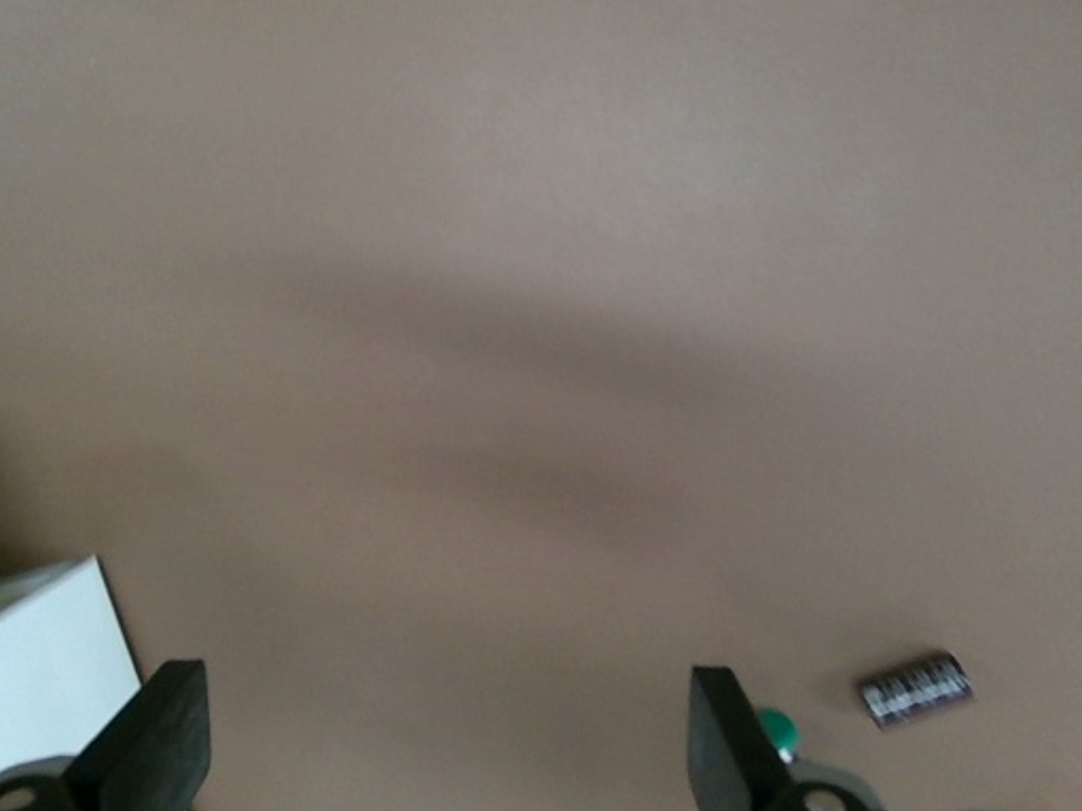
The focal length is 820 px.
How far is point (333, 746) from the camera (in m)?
0.588
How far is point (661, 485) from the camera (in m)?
0.524
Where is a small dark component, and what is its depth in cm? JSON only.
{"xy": [913, 687], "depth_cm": 50.8}
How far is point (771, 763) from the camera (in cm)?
11.5
